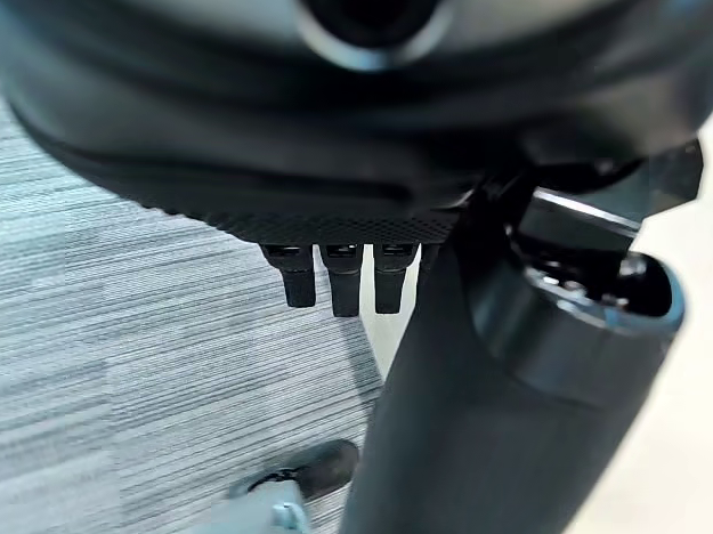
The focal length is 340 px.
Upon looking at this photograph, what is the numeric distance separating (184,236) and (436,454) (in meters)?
0.713

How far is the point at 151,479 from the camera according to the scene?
52.6 cm

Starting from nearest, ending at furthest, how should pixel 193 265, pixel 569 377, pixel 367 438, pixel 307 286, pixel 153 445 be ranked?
1. pixel 569 377
2. pixel 367 438
3. pixel 307 286
4. pixel 153 445
5. pixel 193 265

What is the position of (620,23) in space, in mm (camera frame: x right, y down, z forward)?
(32, -30, 42)

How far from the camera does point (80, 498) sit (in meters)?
0.511

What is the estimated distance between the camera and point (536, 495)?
0.060 m

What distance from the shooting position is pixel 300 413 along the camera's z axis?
576 millimetres

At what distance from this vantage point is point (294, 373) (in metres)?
0.602

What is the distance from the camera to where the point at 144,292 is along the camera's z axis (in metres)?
0.634

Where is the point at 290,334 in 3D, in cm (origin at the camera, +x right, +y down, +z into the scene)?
(-11.9, 12.3, 62.8)

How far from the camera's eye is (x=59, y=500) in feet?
1.667

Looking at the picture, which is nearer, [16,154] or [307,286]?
[307,286]

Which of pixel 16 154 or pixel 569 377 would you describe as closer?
pixel 569 377

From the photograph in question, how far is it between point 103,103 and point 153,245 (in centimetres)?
70.5

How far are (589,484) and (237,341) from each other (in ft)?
2.017

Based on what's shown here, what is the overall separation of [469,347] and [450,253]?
1.8 centimetres

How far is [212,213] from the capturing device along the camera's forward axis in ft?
0.247

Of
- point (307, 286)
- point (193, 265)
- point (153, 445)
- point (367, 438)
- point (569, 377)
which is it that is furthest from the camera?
point (193, 265)

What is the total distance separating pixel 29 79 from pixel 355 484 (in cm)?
10.5

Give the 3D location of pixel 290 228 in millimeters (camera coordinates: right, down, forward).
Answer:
(-17, -10, 89)

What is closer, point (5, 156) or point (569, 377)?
point (569, 377)

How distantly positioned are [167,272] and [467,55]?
0.706 meters

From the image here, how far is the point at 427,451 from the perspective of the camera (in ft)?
0.223
